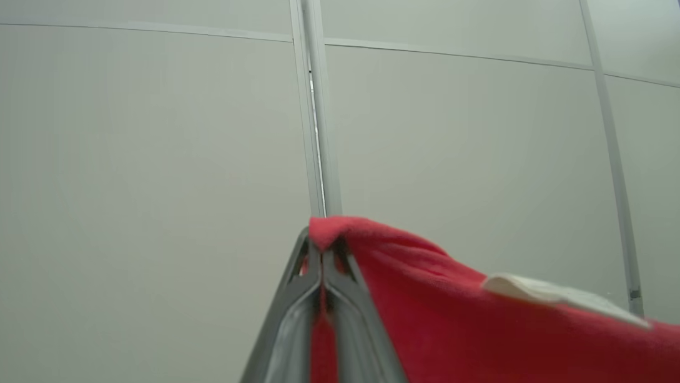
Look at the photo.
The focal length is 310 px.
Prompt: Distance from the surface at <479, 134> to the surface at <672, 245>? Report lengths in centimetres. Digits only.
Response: 77.0

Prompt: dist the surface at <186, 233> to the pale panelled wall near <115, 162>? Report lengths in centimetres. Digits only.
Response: 18.8

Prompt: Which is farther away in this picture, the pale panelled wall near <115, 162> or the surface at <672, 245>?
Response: surface at <672, 245>

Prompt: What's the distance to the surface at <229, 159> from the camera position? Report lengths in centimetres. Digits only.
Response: 63.6

